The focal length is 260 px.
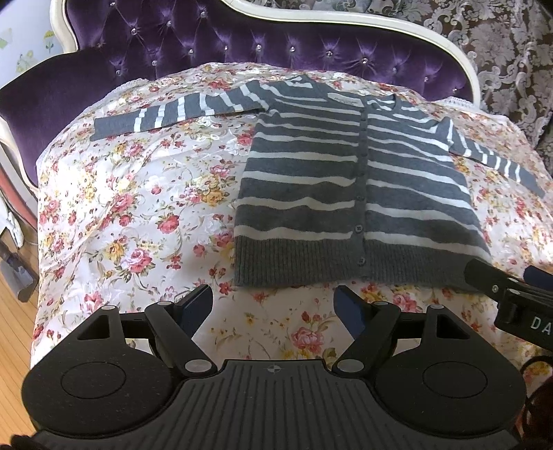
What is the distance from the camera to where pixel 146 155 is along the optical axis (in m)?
0.303

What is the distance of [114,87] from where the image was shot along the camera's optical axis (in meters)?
0.498

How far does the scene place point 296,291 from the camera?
0.672ft

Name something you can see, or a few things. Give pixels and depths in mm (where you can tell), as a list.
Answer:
- ribbed hem (301, 263): 216 mm
- wooden floor (14, 322)
- floral sheet (138, 215): 247 mm

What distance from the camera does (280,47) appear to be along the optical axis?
535 millimetres

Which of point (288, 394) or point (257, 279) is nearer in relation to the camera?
point (288, 394)

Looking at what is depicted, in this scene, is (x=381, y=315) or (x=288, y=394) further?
(x=381, y=315)

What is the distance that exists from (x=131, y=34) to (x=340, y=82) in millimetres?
546

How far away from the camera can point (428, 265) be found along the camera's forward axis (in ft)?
0.689

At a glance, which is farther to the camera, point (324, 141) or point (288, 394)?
point (324, 141)

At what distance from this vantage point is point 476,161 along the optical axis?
0.350 m

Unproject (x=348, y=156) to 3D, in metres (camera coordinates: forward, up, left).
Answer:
(0.298, 0.091, -0.093)

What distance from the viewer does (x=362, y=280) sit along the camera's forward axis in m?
0.207

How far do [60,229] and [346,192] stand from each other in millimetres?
427

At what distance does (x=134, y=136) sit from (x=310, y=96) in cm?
30.4

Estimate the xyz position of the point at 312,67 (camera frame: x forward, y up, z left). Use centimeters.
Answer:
(55.4, 41.3, -10.1)

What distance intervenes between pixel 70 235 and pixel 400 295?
1.436 ft

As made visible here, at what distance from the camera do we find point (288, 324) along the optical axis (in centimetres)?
19.0
